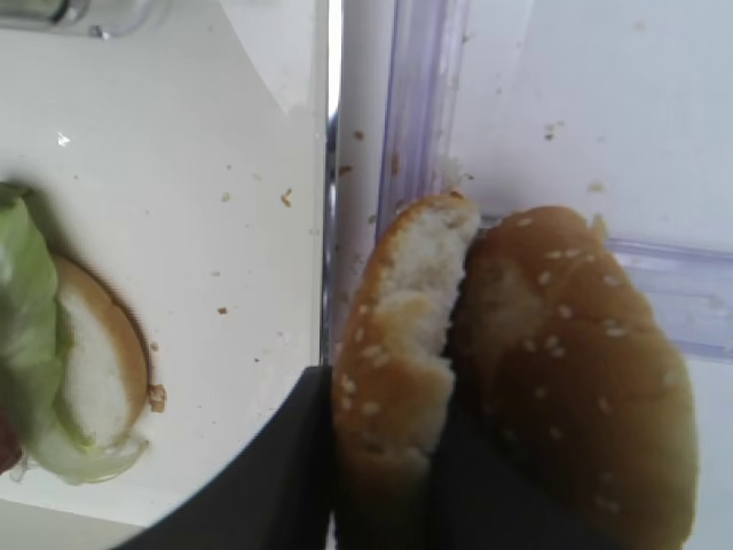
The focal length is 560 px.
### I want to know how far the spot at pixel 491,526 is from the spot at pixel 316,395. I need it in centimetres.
4.3 cm

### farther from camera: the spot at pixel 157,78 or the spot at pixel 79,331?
the spot at pixel 79,331

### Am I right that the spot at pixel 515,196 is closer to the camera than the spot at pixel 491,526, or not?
no

